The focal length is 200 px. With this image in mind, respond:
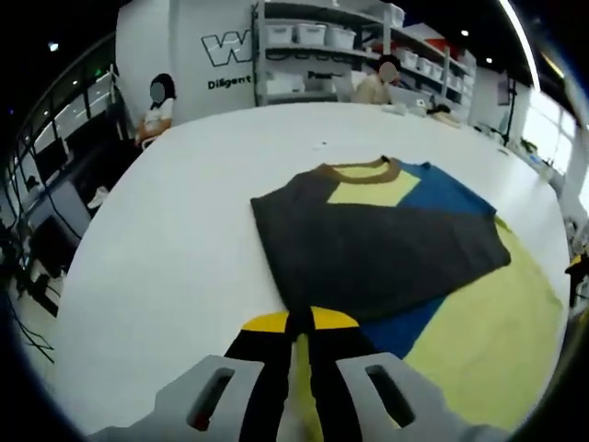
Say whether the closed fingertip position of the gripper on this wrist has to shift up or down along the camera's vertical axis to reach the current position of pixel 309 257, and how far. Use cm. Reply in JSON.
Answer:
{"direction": "up", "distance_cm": 2.1}

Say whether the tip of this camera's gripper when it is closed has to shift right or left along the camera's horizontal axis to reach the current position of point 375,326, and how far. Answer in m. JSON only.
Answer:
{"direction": "right", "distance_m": 0.055}

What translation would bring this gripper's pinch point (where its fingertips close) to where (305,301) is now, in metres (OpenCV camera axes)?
(0.007, 0.005, 0.002)

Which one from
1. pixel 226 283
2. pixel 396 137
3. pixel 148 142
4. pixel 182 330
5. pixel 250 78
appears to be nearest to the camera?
pixel 182 330

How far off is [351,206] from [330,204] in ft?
0.07

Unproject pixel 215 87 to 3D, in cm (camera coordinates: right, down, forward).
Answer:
(-98.4, -158.3, 177.2)

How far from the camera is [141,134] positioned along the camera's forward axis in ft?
3.71

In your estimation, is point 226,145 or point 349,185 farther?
point 226,145

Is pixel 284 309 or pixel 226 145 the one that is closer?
pixel 284 309

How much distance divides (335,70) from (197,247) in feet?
9.62

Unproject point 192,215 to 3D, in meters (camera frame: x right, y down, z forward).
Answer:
(-0.126, -0.007, 0.209)

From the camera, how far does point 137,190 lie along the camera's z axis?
26.9 centimetres

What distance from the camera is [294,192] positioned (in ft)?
0.74

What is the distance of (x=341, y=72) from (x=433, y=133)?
7.870 ft

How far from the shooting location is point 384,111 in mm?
747

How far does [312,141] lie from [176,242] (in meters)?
0.31

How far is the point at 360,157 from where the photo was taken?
0.32 m

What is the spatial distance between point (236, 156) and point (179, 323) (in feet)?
0.96

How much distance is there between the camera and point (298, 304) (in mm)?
125

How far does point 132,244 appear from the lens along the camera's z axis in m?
0.17

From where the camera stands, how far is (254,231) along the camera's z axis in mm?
187

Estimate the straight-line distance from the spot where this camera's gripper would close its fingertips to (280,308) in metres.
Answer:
0.02

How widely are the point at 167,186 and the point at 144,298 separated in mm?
205

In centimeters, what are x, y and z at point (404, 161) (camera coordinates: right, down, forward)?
(19.5, -10.9, 31.3)

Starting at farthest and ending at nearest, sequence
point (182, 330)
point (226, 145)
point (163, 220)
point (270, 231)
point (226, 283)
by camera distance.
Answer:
point (226, 145) → point (163, 220) → point (270, 231) → point (226, 283) → point (182, 330)

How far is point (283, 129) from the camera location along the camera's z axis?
45.0 centimetres
